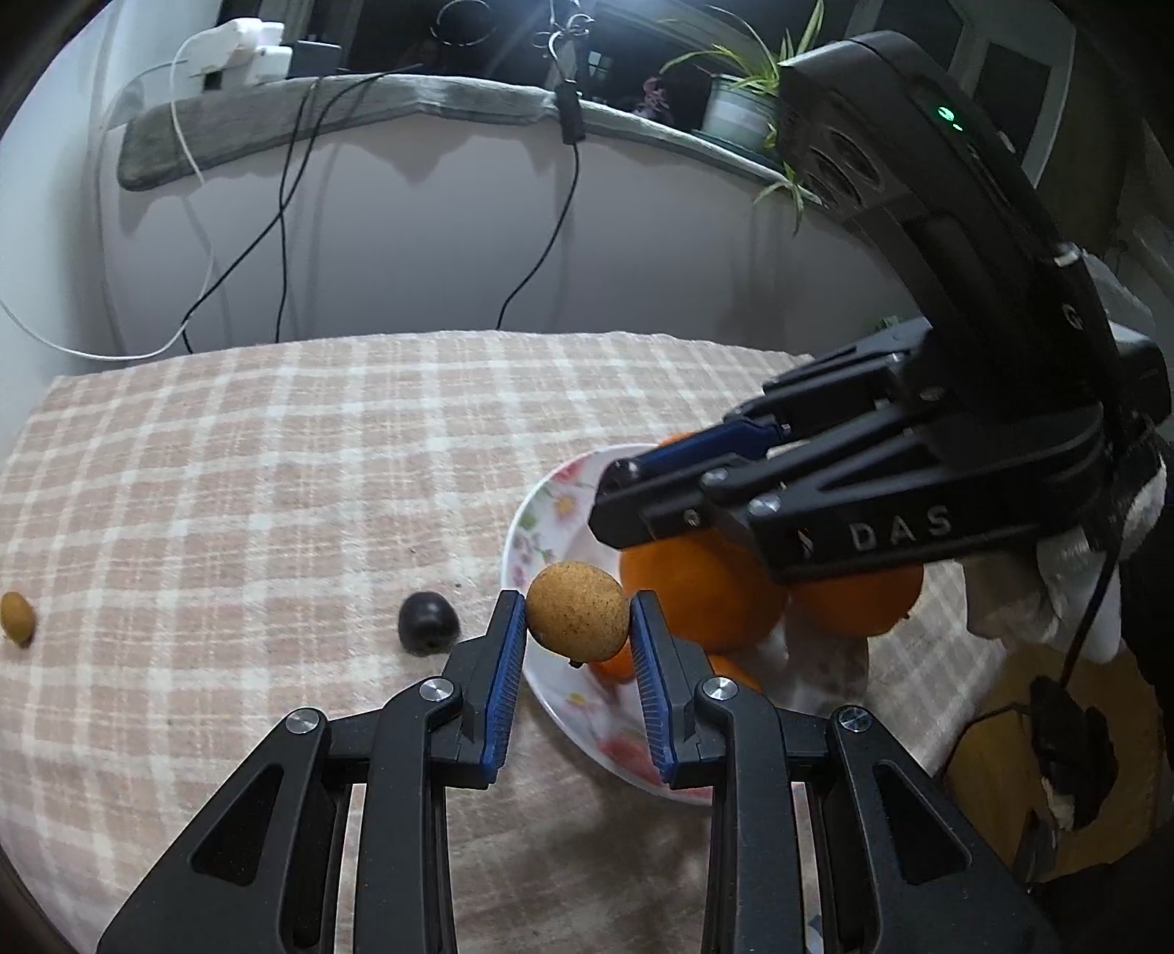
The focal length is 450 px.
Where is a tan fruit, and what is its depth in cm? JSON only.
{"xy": [579, 610], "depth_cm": 11.1}
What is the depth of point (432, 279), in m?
0.424
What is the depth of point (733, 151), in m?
0.430
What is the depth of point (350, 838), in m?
0.106
